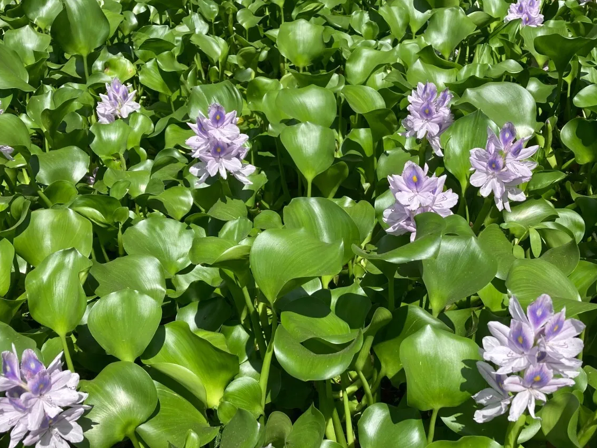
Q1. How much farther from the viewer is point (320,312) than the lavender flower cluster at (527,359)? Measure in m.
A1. 0.24m

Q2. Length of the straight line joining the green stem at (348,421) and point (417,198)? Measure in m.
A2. 0.28m

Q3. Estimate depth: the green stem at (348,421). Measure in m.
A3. 1.27m

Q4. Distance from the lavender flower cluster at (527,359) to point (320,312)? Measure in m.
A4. 0.32m

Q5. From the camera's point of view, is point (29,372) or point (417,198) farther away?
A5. Point (417,198)

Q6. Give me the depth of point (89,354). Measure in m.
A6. 1.33m

